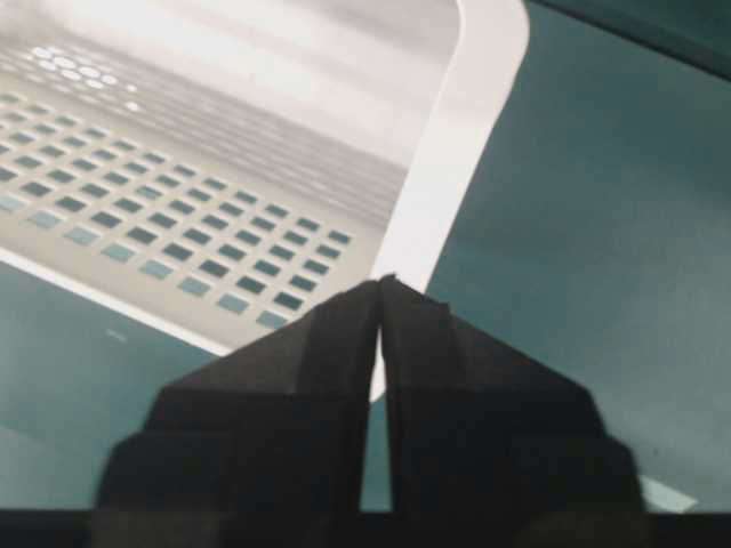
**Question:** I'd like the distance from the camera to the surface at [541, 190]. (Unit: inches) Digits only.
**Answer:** 12.7

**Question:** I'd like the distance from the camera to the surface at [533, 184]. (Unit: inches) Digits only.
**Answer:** 12.7

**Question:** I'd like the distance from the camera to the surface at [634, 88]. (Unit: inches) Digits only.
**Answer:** 11.7

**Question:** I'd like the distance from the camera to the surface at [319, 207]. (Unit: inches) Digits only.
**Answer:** 13.6

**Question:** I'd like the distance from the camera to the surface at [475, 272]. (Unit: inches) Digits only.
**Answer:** 13.5

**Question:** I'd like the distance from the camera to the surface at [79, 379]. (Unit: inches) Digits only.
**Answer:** 16.8

